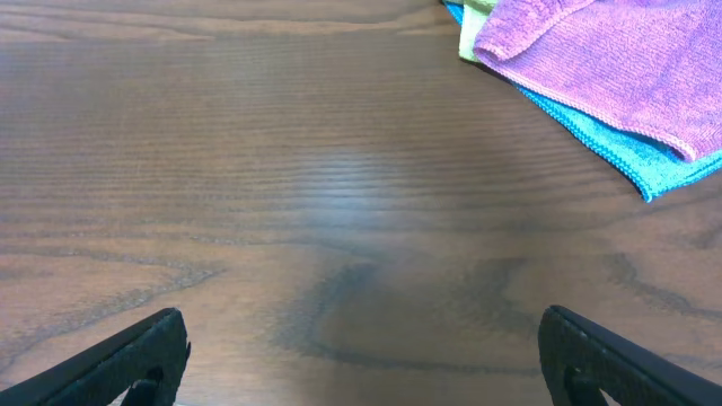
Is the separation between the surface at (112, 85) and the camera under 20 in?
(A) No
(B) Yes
(B) Yes
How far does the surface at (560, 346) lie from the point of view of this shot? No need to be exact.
3 in
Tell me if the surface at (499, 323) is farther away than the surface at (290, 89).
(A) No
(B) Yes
(A) No
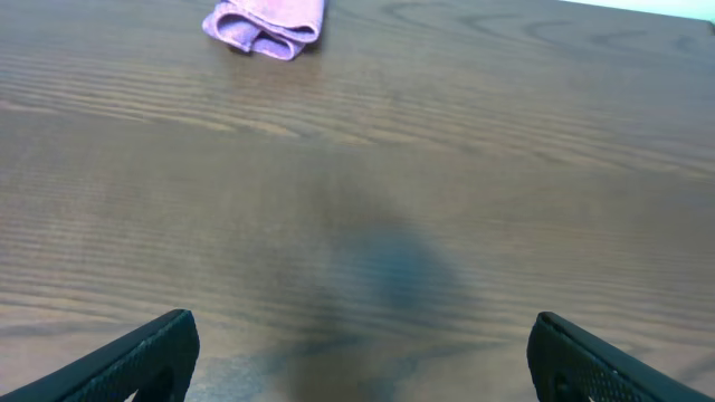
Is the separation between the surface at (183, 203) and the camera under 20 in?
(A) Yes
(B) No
(A) Yes
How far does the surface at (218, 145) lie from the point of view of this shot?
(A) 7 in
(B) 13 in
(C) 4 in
(B) 13 in
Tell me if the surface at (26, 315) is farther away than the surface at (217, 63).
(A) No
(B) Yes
(A) No
